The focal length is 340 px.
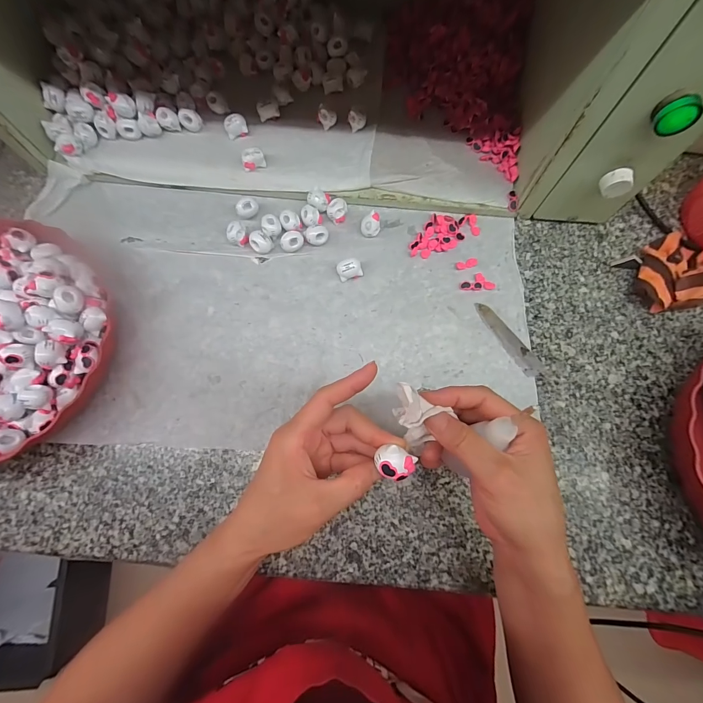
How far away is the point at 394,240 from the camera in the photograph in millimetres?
387

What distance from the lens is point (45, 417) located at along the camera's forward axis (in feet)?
1.016

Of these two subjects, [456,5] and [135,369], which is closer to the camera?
[135,369]

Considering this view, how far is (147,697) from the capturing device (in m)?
0.230

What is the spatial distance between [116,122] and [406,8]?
39.0cm

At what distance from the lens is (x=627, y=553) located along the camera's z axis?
0.303 meters

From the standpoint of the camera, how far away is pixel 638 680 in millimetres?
834

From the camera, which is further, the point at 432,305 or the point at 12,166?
the point at 12,166

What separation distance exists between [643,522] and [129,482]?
47.9 centimetres

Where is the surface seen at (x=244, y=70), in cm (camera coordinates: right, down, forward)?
(-13.8, -36.1, 43.3)

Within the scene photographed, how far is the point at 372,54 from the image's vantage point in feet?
1.437

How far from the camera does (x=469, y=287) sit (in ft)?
1.216

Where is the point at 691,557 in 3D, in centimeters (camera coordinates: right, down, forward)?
(30.5, 18.5, 30.2)

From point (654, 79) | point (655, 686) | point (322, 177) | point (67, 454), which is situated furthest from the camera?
point (655, 686)

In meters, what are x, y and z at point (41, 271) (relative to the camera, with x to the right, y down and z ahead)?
(-0.292, -0.075, 0.317)

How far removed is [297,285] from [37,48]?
38.2 centimetres

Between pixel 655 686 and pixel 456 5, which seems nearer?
pixel 456 5

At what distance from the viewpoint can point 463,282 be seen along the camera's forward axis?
1.223 ft

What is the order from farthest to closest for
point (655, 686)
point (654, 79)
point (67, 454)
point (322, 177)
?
point (655, 686)
point (322, 177)
point (67, 454)
point (654, 79)

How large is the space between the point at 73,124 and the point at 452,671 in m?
0.722

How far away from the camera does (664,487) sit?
1.042 feet

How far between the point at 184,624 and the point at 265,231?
351 millimetres

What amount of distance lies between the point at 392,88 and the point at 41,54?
39.8 centimetres
